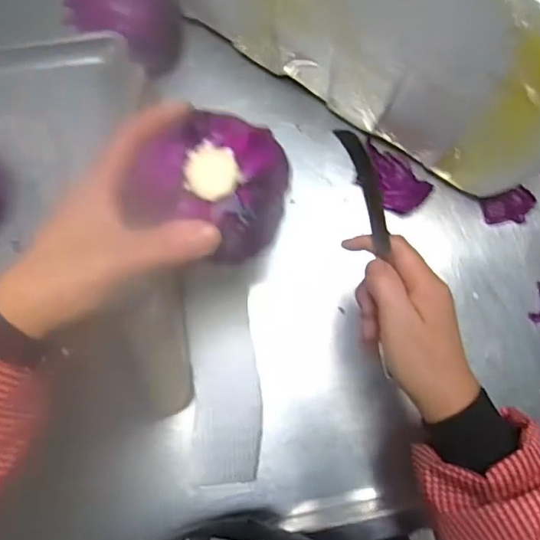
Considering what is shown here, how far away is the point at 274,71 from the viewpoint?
0.546m

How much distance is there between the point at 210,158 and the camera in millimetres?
276

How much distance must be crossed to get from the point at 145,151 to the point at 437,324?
216 millimetres

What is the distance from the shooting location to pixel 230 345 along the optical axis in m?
0.521

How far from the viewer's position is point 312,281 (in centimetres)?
53.3

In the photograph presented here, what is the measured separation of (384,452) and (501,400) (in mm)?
126

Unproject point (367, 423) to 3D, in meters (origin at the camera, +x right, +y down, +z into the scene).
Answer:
(0.096, 0.148, 0.516)

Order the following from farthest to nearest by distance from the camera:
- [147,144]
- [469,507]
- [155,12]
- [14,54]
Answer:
[155,12]
[14,54]
[469,507]
[147,144]

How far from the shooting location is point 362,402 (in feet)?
1.700

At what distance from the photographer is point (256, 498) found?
50.8 cm

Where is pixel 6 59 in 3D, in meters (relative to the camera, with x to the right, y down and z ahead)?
(-0.233, -0.187, 0.454)

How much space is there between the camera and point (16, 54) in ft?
1.492

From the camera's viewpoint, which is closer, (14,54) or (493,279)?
(14,54)

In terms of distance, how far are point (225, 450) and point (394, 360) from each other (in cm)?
23.4

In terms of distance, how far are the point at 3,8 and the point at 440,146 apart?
580 mm

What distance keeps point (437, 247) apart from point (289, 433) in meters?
0.237

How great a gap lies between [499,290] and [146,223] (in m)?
0.385

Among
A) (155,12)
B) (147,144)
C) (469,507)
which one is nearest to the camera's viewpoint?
(147,144)

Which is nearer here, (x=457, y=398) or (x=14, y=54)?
(x=457, y=398)

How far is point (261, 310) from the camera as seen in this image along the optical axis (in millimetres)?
524

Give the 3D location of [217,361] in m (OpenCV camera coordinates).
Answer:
(-0.050, 0.087, 0.518)

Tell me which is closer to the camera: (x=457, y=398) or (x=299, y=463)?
(x=457, y=398)

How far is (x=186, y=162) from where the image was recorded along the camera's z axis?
0.277m
